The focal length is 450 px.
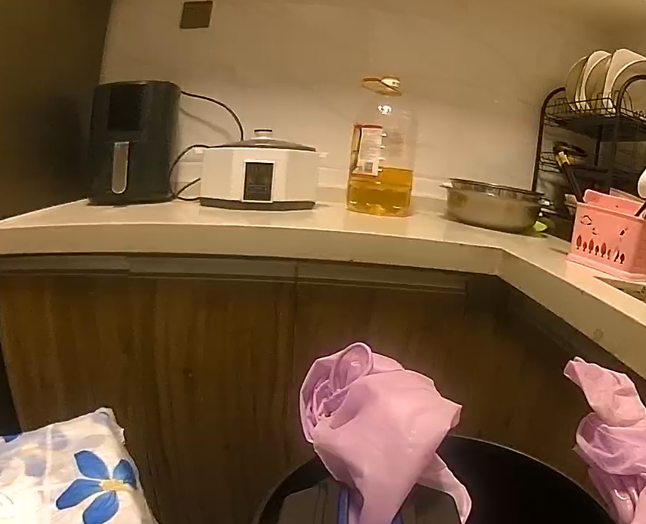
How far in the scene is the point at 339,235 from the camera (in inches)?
28.67

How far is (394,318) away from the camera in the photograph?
0.77 m

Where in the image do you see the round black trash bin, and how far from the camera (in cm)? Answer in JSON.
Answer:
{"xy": [541, 511], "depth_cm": 26.3}

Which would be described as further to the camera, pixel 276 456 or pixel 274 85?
pixel 274 85

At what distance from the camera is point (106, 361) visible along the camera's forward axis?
765 mm

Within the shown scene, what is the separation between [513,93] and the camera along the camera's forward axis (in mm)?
1234

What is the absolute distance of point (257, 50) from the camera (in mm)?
1189

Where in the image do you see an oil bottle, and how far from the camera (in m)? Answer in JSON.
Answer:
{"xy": [381, 153], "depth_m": 1.042}

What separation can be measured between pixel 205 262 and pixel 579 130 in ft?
3.68

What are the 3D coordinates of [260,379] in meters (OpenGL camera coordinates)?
(-0.115, -0.207, -0.785)

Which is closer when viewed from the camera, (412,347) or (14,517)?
(14,517)

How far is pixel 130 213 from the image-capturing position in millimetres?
832

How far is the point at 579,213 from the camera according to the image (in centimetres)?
72.5

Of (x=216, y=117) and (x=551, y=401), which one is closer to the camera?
(x=551, y=401)

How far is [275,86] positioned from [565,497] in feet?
3.95

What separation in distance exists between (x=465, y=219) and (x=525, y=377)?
55.7 cm

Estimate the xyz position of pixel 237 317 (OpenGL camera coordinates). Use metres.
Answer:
(-0.147, -0.092, -0.761)

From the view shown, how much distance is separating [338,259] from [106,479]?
1.621 feet

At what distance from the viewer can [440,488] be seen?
0.09 m
